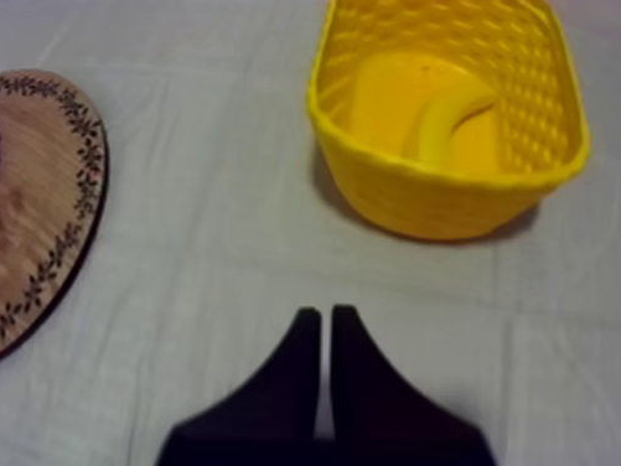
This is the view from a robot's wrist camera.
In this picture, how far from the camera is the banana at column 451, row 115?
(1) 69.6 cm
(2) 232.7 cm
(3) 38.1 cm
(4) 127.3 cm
(3)
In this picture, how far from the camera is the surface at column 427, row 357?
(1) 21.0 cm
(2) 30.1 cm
(2)
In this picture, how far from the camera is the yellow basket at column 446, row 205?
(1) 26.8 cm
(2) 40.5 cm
(1)
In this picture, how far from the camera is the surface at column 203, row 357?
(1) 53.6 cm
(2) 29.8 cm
(2)
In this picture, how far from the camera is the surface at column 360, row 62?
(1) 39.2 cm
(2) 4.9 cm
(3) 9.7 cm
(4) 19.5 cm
(1)
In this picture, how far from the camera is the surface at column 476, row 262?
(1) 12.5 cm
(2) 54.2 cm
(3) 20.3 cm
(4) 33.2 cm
(4)
